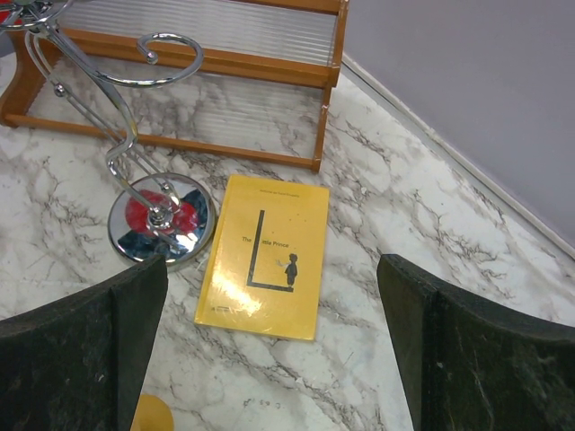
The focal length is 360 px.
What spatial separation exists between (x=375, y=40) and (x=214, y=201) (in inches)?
15.20

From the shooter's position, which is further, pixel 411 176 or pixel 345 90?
pixel 345 90

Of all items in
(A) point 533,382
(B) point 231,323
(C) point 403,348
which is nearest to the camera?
(A) point 533,382

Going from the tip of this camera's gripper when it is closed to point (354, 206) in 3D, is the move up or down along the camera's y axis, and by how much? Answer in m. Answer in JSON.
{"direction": "up", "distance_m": 0.035}

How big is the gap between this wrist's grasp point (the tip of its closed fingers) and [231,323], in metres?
0.310

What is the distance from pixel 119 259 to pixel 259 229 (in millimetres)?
190

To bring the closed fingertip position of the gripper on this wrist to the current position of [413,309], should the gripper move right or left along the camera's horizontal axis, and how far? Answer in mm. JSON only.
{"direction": "right", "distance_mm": 46}

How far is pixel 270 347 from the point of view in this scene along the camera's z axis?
434 mm

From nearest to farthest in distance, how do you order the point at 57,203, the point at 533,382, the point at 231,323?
the point at 533,382, the point at 231,323, the point at 57,203

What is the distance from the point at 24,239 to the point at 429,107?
641 mm

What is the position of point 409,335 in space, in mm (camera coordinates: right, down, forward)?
(39, 38, 114)

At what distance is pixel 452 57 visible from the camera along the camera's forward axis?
1.664 feet

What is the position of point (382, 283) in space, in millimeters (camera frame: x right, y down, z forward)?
(38, 27, 144)

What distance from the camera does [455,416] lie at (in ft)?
0.280

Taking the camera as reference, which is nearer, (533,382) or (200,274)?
(533,382)

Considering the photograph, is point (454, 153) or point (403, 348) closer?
point (403, 348)

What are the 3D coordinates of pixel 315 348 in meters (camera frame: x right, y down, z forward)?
(0.033, 0.163, 0.436)

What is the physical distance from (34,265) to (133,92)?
312 mm

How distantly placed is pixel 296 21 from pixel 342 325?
432 mm

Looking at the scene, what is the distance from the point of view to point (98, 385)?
0.304ft

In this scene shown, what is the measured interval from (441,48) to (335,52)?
20.1 centimetres

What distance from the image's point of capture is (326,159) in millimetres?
559

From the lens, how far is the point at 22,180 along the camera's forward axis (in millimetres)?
512

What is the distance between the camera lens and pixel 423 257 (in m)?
0.497

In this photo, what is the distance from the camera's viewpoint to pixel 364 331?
0.448 meters

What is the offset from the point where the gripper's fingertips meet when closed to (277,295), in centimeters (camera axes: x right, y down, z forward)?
(-0.8, 8.1, 29.9)

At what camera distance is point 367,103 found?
0.615 meters
